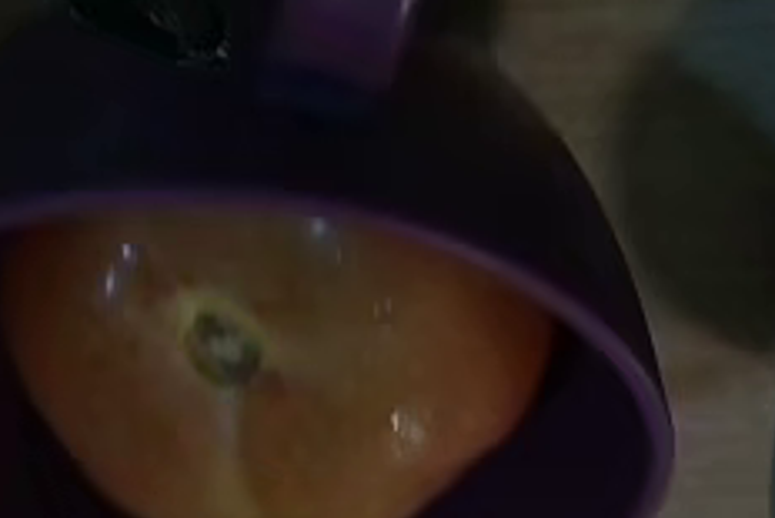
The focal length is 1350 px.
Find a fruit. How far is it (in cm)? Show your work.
Position in the image: (272, 382)
Edge pixels: (15, 363), (531, 400)
Size in pixels = √((531 - 15)² + (400 - 363)²) = 517 px
True size ≈ 6.3 cm
Depth = focal length · true size / size in pixels = 1350 · 6.3 / 517 = 16.5 cm
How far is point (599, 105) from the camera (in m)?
0.196
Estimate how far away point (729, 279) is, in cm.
21.9
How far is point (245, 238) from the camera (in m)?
0.146
